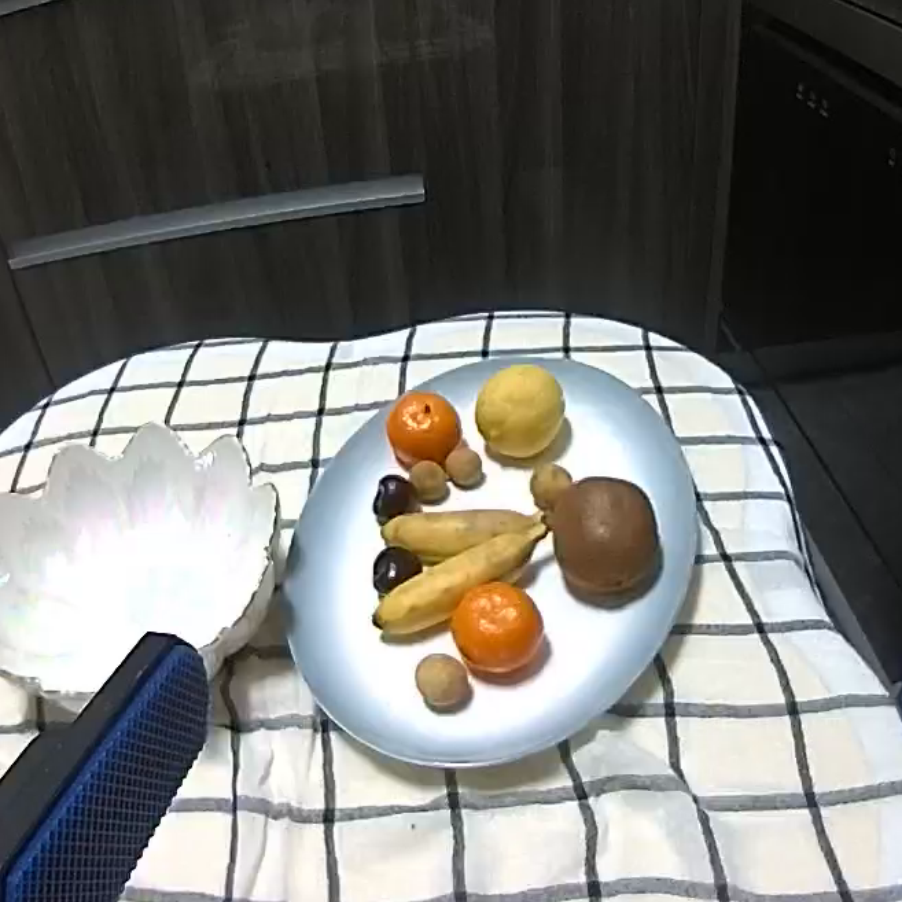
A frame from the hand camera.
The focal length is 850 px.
gripper opening for the lemon:
58 mm
the lemon distance to camera:
518 mm
the shell-shaped white bowl distance from lens:
485 mm
